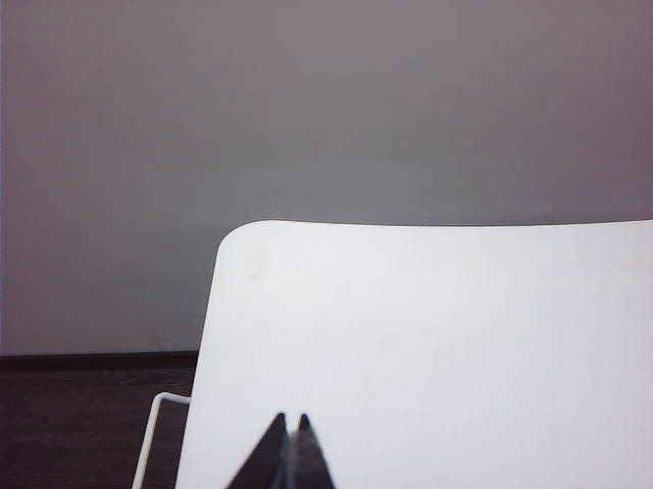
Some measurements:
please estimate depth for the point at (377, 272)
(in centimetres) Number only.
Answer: 42.3
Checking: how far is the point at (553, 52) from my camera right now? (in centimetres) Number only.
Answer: 71.7
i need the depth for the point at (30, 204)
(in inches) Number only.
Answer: 33.9
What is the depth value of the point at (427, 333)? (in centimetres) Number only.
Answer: 36.8
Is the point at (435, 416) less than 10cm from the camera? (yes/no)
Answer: no
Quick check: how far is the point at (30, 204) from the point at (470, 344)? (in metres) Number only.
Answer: 0.852
